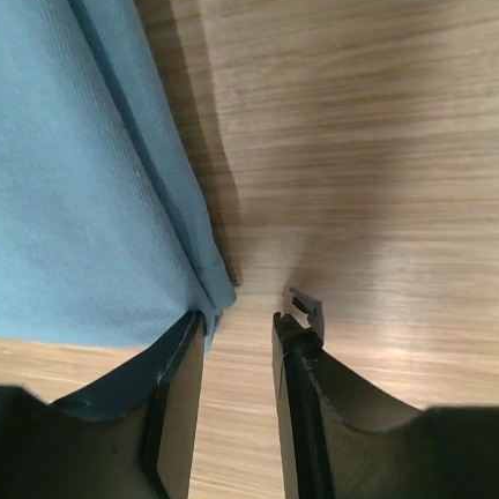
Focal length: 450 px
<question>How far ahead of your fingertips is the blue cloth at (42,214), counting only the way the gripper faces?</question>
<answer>The fingertips would draw even with the blue cloth at (42,214) after a forward move of 0.8 cm.</answer>
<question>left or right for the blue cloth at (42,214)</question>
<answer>For alignment with the blue cloth at (42,214), the direction of travel is left.</answer>
